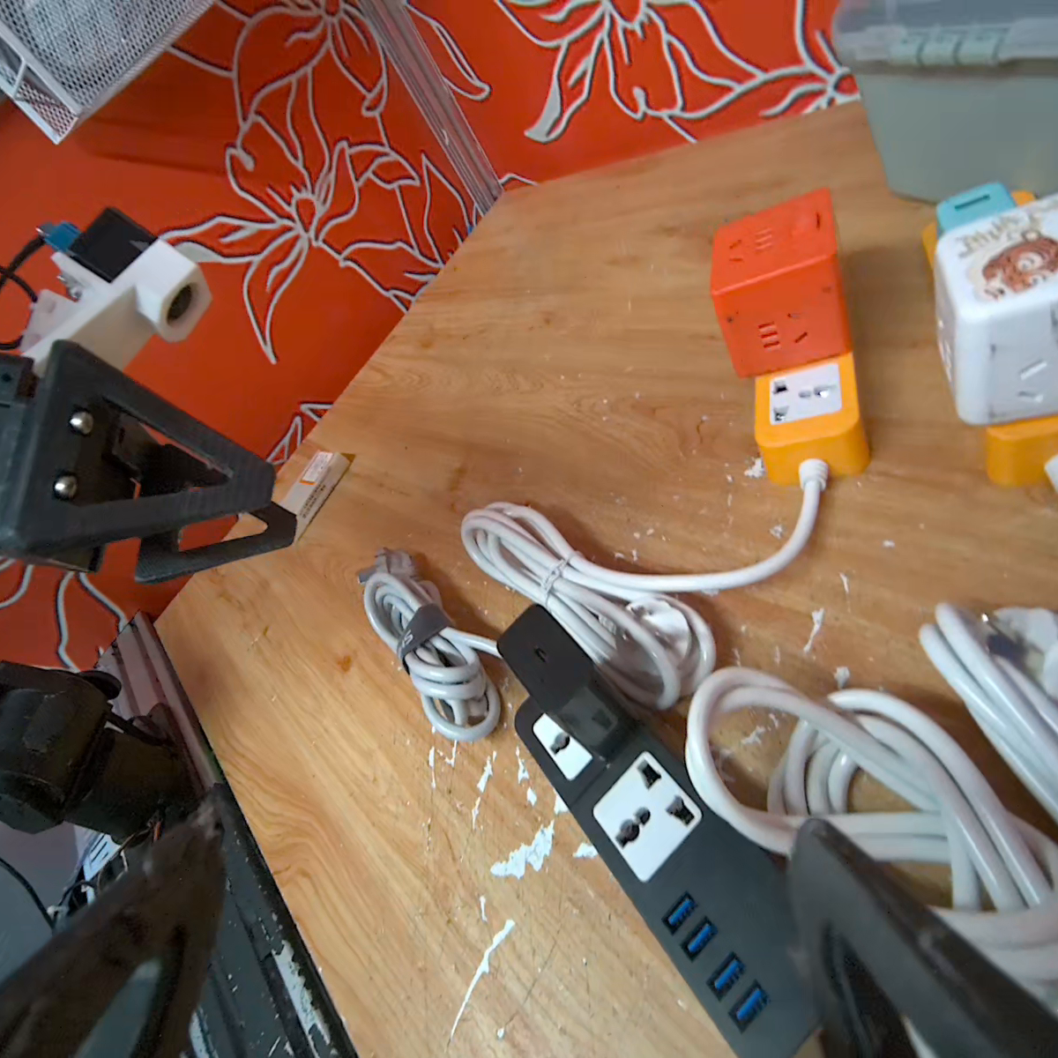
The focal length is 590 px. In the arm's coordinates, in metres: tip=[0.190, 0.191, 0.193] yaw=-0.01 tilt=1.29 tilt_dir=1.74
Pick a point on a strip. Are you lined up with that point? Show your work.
Strip: pixel (670, 852)
Where the gripper would land if lowered straight down: (763, 1000)
Error right in the picture ≈ -0.021 m
Error up in the picture ≈ 0.043 m
Picture right, in the arm's axes = (cos(yaw), sin(yaw)) = (cos(-0.01), sin(-0.01)) = (1.000, -0.010)
Picture up, in the arm's axes = (-sin(yaw), cos(yaw)) = (0.010, 1.000)
Move = error right · picture right + error up · picture up = -0.021 · (1.000, -0.010) + 0.043 · (0.010, 1.000) = (-0.021, 0.043) m
Goal = tip + move = (0.190, 0.191) + (-0.021, 0.043) = (0.169, 0.234) m
Length of the move = √((-0.021)² + 0.043²) = 0.048 m
Lined up (within 0.02 m)? 0.048 ≥ 0.02, so no
